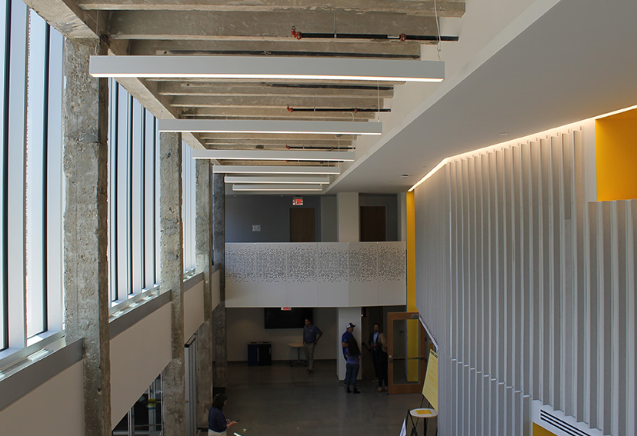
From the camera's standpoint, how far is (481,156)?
6.05 meters

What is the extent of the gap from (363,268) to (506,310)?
263 inches

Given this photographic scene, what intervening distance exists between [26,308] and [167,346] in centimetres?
329

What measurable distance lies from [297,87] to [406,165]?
2385 mm

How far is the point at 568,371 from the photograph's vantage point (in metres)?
4.52

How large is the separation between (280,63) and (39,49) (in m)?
2.02

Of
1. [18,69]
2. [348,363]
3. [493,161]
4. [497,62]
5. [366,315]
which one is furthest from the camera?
[366,315]

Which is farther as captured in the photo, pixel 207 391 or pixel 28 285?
pixel 207 391

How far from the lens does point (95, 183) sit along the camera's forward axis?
3.82 m

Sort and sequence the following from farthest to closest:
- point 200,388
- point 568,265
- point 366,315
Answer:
1. point 366,315
2. point 200,388
3. point 568,265

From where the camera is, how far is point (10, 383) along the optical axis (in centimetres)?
282

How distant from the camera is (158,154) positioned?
24.4ft

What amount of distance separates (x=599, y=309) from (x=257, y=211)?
12267 millimetres

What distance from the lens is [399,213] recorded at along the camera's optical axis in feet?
46.2

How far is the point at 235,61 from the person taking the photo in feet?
9.11

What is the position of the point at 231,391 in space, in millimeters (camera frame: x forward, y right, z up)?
(11898, -1849, -3716)

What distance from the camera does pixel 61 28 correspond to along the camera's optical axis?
11.8ft

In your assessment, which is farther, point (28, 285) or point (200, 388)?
point (200, 388)

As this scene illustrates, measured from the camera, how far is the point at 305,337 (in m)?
13.5

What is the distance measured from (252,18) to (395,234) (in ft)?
38.9

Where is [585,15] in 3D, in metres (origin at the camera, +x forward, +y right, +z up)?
(2.14, 1.05, 0.79)

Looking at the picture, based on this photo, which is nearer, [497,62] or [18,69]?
[497,62]

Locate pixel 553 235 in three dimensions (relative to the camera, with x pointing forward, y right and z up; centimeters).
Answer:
(469, 200, -15)
